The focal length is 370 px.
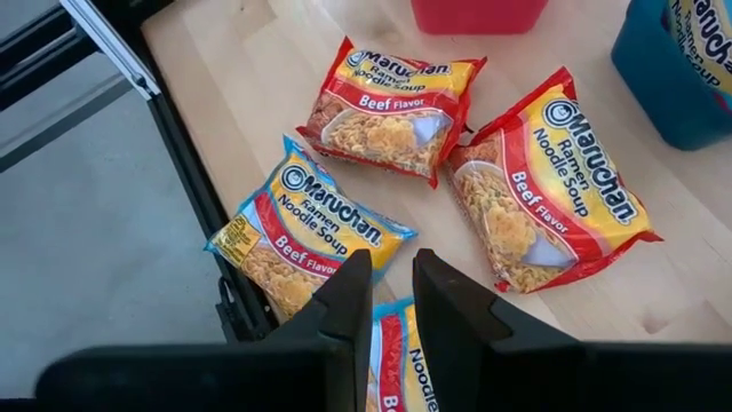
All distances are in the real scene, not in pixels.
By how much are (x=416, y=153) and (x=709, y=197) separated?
0.225m

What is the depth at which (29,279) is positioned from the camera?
1.416m

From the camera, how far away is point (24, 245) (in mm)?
1461

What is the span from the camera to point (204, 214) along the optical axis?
13.87 inches

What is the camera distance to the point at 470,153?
0.287 m

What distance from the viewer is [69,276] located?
54.57 inches

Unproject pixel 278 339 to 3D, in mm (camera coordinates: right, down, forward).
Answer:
(-14, 21, 58)

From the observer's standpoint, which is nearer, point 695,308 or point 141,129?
point 695,308

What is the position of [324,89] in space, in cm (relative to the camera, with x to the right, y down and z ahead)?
(-3.6, -10.3, 32.9)

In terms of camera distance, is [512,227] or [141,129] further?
[141,129]

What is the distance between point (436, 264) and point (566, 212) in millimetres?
199

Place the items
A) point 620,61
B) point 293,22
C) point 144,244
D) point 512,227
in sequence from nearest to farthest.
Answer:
point 512,227 < point 620,61 < point 293,22 < point 144,244

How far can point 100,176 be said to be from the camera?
1.475 metres

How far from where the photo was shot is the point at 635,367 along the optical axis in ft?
0.119

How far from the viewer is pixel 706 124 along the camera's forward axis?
26.0cm

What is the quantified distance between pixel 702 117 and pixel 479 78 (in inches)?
6.48

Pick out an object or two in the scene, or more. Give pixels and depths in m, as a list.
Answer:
- packet (399, 355): 0.254 m

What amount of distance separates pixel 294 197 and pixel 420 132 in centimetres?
11.2
